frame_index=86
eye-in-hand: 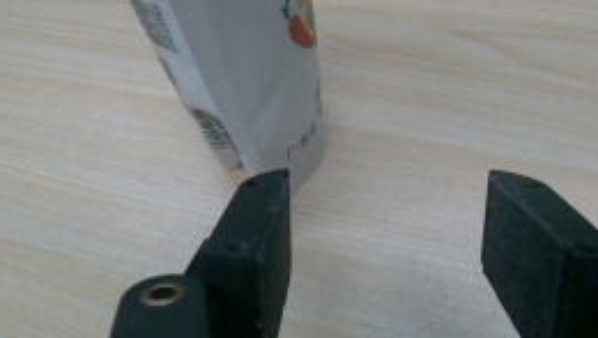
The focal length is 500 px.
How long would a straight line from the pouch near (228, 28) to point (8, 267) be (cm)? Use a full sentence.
The Euclidean distance from the pouch near (228, 28) to point (8, 267) measures 12.6 cm.

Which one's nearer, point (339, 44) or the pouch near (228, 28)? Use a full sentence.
Looking at point (339, 44) and the pouch near (228, 28), what sits nearer the lens is the pouch near (228, 28).

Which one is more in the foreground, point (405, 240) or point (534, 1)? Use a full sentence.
Between point (534, 1) and point (405, 240), the nearer to the camera turns out to be point (405, 240).

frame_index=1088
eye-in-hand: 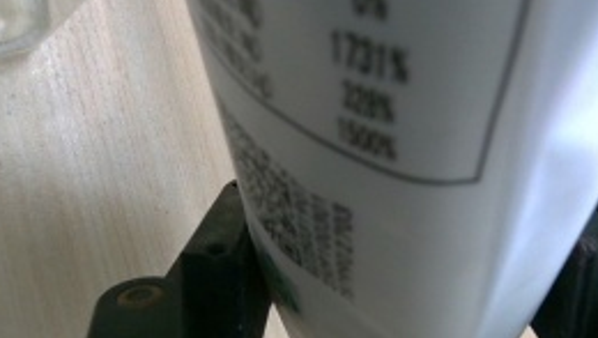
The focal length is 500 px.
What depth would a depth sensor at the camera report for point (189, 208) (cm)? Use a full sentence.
Looking through the camera, point (189, 208) is about 17.1 cm away.

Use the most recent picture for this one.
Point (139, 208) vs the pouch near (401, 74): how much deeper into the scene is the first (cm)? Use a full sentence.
Seen from the camera, point (139, 208) lies further off than the pouch near (401, 74) by about 11.8 cm.

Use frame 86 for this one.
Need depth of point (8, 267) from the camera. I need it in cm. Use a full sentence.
The depth at point (8, 267) is 18.4 cm.

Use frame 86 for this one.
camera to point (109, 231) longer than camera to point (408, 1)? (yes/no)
No

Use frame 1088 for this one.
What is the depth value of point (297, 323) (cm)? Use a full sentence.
The depth at point (297, 323) is 7.9 cm.

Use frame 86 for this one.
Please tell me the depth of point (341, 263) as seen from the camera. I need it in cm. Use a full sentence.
The photo places point (341, 263) at a depth of 16.3 cm.

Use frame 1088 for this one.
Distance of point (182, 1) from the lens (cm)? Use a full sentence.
The camera is separated from point (182, 1) by 19.1 cm.

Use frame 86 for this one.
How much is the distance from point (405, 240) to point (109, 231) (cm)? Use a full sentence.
Point (405, 240) and point (109, 231) sit about 10.6 cm from each other.

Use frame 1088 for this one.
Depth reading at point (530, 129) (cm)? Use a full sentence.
The estimated depth of point (530, 129) from the camera is 4.1 cm.

